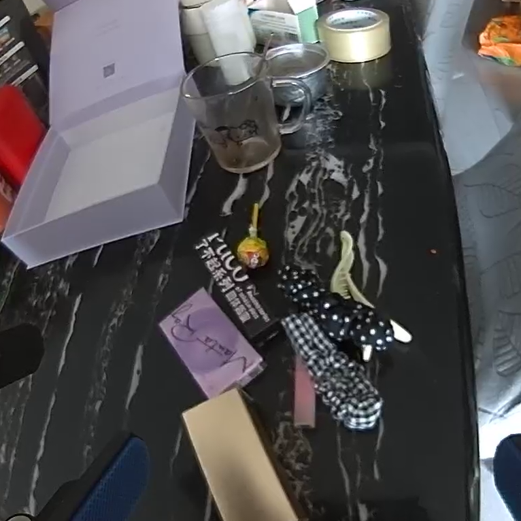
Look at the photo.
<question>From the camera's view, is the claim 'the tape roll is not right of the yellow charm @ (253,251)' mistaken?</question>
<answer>Yes.</answer>
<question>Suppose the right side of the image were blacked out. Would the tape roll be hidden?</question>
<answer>Yes.</answer>
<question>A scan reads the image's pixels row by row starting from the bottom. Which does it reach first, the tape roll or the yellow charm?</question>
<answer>The yellow charm.</answer>
